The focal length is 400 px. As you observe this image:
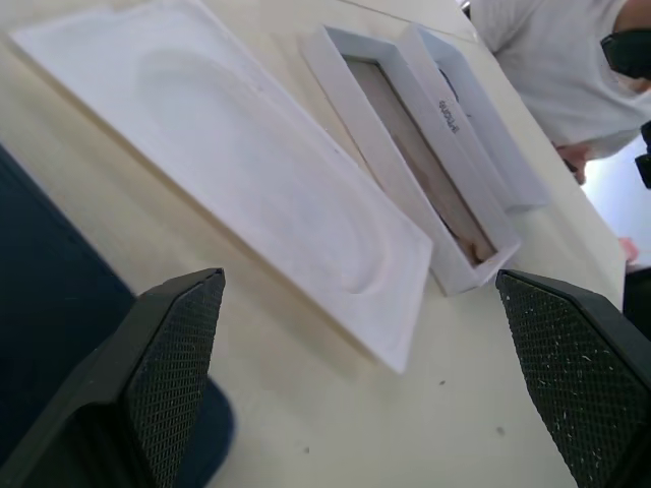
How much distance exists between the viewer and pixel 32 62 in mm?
137

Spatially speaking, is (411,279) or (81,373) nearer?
(81,373)

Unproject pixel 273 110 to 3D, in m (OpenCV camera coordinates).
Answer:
(-0.026, -0.069, 0.203)

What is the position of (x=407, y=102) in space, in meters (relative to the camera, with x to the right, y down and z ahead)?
(0.067, -0.118, 0.328)

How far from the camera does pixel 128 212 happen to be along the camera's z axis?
0.14 meters

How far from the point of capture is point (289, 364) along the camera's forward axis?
152 mm

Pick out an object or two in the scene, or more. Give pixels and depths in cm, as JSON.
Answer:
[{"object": "white shirt", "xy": [539, 61], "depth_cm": 86.3}]

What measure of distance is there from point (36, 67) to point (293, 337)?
133 millimetres

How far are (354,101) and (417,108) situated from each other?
0.09 metres

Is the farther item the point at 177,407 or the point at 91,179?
the point at 91,179

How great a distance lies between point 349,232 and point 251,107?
0.256 feet

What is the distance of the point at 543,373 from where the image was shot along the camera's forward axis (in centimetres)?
8.2

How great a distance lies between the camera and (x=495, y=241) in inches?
12.32

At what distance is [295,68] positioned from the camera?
0.826 ft

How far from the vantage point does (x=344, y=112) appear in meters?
0.26

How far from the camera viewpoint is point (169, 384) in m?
0.07

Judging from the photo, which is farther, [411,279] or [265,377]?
[411,279]

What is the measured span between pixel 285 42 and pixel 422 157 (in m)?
0.13
